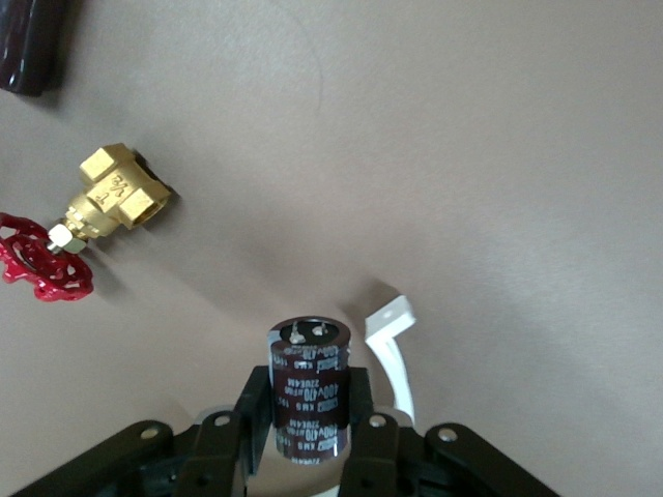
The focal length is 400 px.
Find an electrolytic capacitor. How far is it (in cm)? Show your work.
Pixel: (308, 385)
Endpoints: (309, 316), (309, 464)
Apparent size = 464 - 316 = 148 px
Real size ≈ 5.4 cm
Distance from the camera = focal length * real size / apparent size = 400 * 5.4 / 148 = 14.6 cm
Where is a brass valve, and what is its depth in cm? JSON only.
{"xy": [113, 196], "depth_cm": 18.4}
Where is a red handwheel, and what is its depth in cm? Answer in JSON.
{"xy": [42, 271], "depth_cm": 18.1}
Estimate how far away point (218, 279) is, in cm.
21.6
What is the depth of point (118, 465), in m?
0.097
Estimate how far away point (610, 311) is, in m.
0.216
